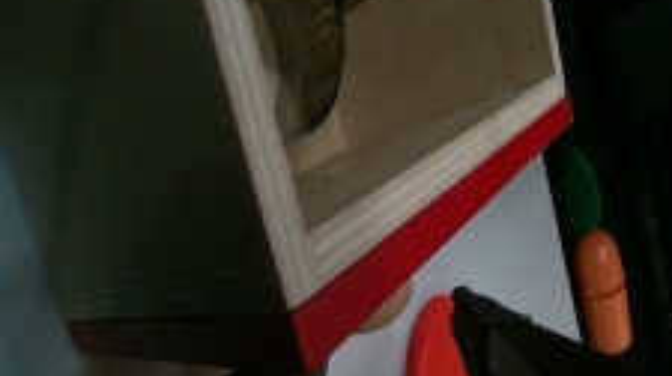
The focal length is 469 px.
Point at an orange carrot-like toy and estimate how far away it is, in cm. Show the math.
Pixel: (605, 282)
Endpoints: (575, 252), (614, 246)
Apparent size = √((614 − 575)² + (252 − 246)²) = 39 px
Actual size ≈ 2.7 cm
Depth = focal length × actual size ÷ apparent size = 469 × 2.7 ÷ 39 = 32.5 cm
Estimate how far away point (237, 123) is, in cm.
5.3
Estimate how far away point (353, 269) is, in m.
0.060
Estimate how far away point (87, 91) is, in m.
0.071
